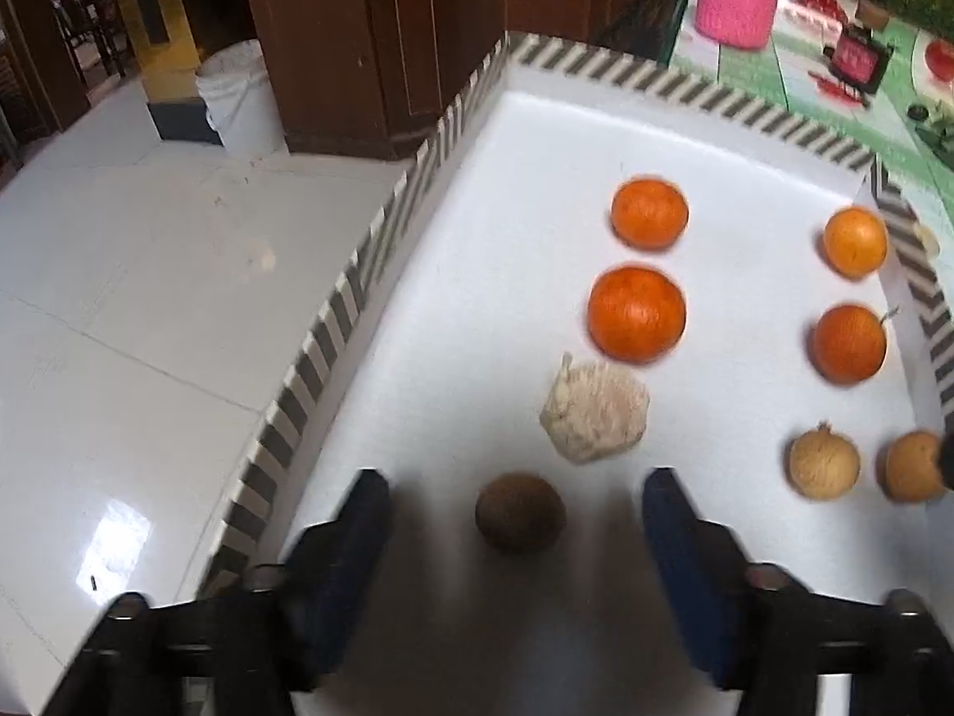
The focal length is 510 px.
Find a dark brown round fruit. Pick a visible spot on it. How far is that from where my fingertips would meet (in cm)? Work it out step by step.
Where the fingertips would meet: at (515, 479), depth ≈ 13.1 cm
Dark brown round fruit: at (519, 512), depth ≈ 12.0 cm
Forward = object depth − fingertip depth = 12.0 − 13.1 = -1.1 cm
Right of the fingertips ≈ 0.1 cm
Down from the fingertips ≈ 0.6 cm
Straight-line distance = √(forward² + right² + down²) = √((-1.1)² + 0.1² + 0.6²) = 1.3 cm
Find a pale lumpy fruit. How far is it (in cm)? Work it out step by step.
Pixel: (594, 412)
Edge pixels: (581, 464), (608, 362)
Apparent size = √((608 − 581)² + (464 − 362)²) = 106 px
True size ≈ 3.0 cm
Distance = focal length × true size ÷ apparent size = 510 × 3.0 ÷ 106 = 14.4 cm
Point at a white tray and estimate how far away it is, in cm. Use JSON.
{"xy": [540, 155], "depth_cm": 22.6}
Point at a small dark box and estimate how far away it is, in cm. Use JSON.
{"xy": [858, 59], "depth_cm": 33.9}
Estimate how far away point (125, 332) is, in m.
1.108
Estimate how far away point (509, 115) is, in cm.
24.3
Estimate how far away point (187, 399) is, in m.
1.001
